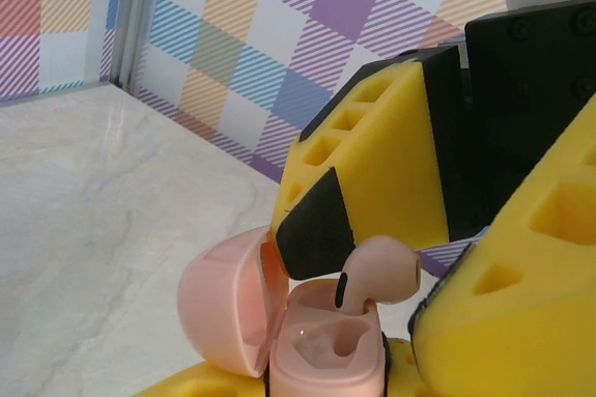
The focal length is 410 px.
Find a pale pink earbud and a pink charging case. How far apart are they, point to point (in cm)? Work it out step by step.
Pale pink earbud: at (381, 271), depth ≈ 7.7 cm
Pink charging case: at (321, 376), depth ≈ 6.2 cm
Gap across the image ≈ 1.8 cm
Depth gap = 7.7 - 6.2 = 1.5 cm
Total distance = √(gap across the image² + depth gap²) = √(1.8² + 1.5²) = 2.3 cm
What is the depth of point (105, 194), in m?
0.510
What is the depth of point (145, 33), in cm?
74.2
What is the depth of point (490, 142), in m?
0.130
